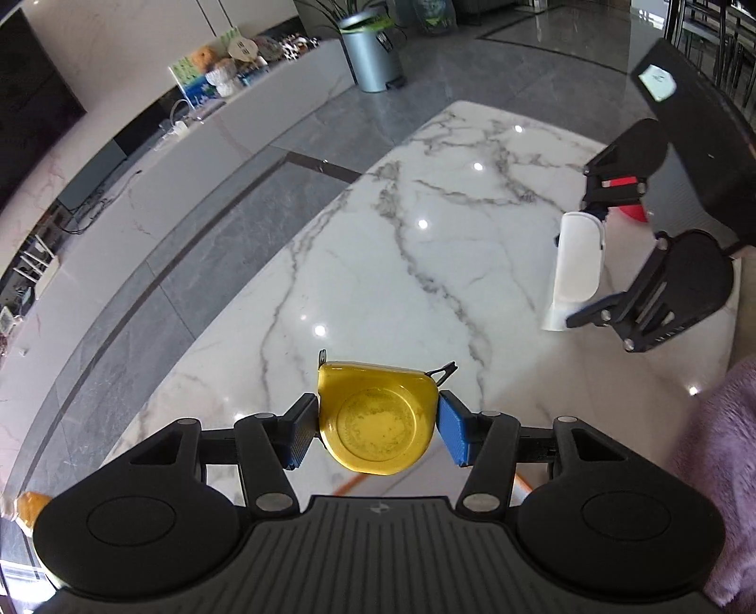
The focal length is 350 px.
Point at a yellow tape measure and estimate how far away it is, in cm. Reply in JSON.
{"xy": [378, 416], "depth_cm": 12.8}
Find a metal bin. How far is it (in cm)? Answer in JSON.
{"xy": [373, 57], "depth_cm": 137.9}
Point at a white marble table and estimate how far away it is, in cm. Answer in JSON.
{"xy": [402, 265], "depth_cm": 39.1}
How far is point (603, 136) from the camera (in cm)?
102.7
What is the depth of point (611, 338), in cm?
28.3
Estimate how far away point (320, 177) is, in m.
1.24
